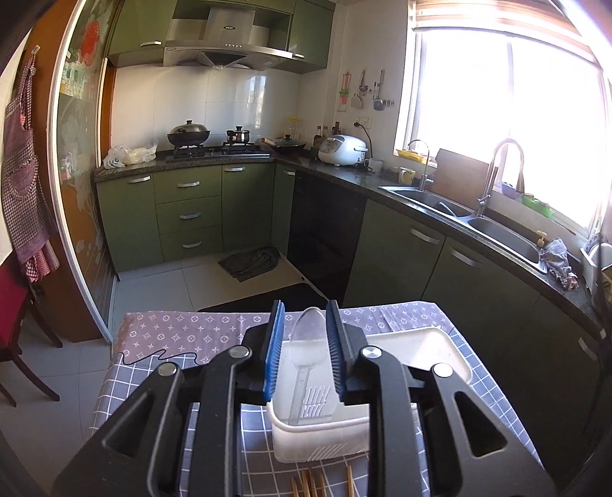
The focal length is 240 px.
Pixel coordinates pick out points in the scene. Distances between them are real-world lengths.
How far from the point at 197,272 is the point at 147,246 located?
0.42m

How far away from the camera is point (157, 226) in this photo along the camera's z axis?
1353 mm

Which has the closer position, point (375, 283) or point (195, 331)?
point (195, 331)

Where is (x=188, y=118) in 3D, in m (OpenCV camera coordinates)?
(-0.940, -1.078, 1.532)

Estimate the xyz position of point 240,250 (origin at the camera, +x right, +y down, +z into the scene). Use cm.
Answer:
(-52.7, 0.3, 188.9)

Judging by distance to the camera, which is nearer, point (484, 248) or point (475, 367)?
point (475, 367)

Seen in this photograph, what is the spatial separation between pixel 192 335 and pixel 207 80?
2.01 meters

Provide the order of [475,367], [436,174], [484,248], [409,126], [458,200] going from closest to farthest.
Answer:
[475,367] → [484,248] → [458,200] → [436,174] → [409,126]

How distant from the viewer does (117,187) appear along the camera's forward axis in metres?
1.07

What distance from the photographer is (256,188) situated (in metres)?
1.63

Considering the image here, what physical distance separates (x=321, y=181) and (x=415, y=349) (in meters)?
1.16

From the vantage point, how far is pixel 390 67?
1190 millimetres

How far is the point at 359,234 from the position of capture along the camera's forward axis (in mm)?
1079

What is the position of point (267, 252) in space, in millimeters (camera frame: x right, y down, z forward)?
(-298, 19, 1908)

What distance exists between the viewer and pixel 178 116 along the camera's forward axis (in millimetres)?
1478

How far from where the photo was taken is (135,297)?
1.26m

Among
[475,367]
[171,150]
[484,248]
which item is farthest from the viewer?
[171,150]

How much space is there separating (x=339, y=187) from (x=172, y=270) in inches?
52.58

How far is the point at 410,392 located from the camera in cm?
6.4

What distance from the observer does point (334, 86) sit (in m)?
1.63

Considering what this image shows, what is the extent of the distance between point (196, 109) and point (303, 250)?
57.29 inches

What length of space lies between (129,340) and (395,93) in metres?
1.78

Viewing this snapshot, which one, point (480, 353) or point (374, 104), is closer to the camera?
point (480, 353)

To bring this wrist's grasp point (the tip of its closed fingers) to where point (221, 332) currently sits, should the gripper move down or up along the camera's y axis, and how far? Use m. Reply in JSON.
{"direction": "down", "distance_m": 0.092}

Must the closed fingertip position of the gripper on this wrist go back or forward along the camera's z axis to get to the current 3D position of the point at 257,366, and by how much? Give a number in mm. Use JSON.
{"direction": "back", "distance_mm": 56}

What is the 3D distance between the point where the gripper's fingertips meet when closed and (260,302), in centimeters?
135.3

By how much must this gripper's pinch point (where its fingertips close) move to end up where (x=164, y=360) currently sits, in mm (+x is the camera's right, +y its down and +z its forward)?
(-197, 121, 133)
